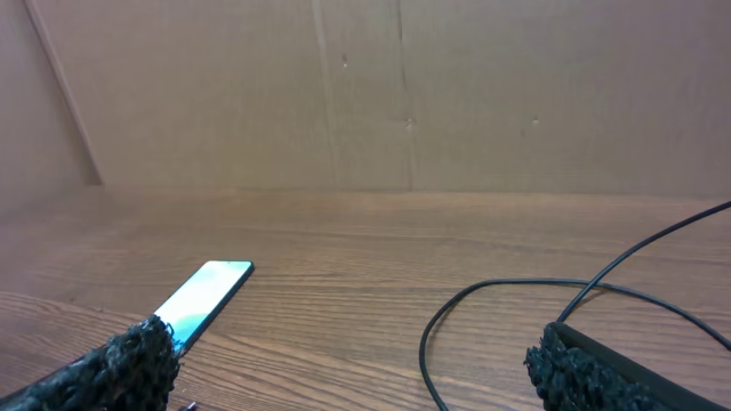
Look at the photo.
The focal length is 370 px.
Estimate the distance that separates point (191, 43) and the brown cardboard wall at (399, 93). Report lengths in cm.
Around 40.7 cm.

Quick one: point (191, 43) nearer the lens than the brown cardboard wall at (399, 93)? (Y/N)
N.

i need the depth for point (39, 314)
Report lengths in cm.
Around 46.2 cm.

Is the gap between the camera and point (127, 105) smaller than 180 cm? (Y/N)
Y.

